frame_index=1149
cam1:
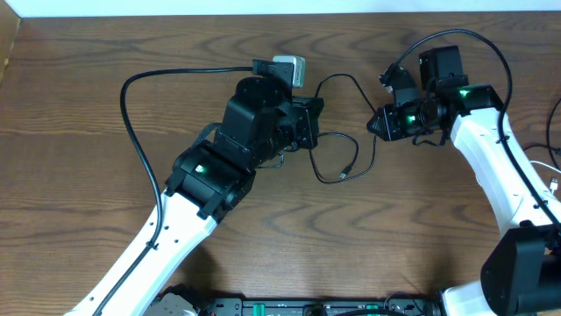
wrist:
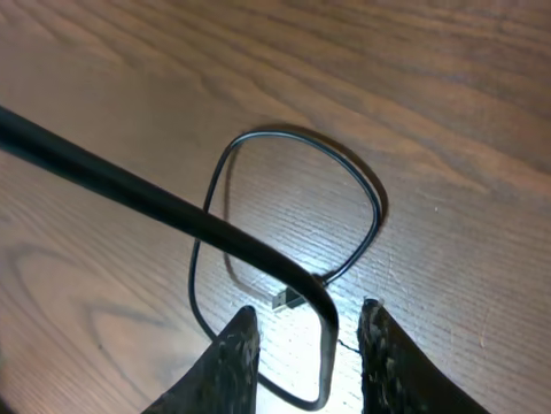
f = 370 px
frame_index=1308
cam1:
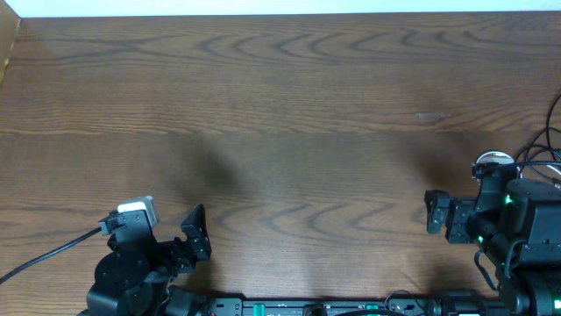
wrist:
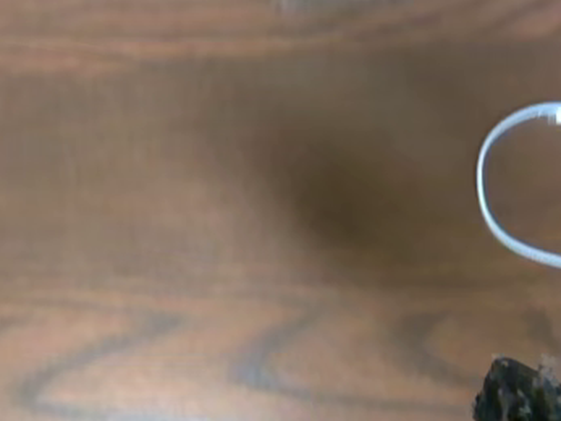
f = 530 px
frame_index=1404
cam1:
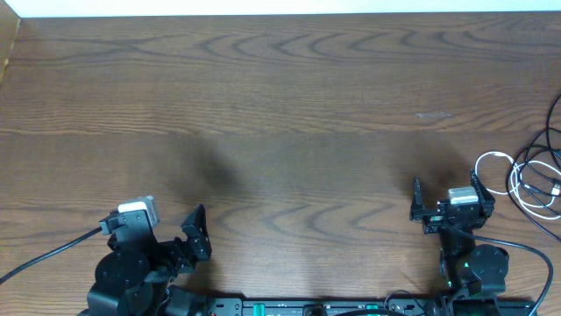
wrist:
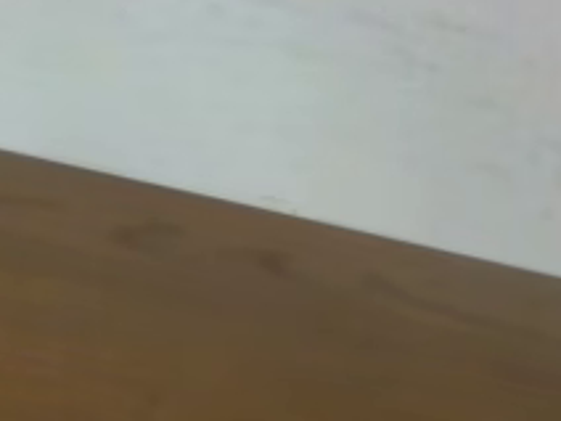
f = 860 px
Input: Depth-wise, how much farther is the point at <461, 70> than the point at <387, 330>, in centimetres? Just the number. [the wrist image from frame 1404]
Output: 8.4
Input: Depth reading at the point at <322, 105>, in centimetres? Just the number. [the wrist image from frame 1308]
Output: 36.5
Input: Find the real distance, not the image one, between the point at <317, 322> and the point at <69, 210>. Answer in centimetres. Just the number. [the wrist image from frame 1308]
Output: 17.9
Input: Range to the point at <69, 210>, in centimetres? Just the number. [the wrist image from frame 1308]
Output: 34.0
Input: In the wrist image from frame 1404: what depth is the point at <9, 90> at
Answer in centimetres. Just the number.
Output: 58.2
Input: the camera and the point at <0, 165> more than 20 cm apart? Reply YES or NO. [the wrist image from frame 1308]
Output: YES.
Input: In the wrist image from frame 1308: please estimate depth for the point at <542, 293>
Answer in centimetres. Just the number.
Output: 33.3
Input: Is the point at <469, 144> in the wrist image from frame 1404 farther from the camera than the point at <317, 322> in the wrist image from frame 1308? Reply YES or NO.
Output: YES.
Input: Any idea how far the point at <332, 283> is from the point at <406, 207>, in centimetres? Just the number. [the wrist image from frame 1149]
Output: 6.9
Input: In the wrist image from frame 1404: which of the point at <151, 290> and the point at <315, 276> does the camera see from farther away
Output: point at <315, 276>
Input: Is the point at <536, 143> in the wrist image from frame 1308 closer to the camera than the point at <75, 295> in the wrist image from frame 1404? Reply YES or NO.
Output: YES.
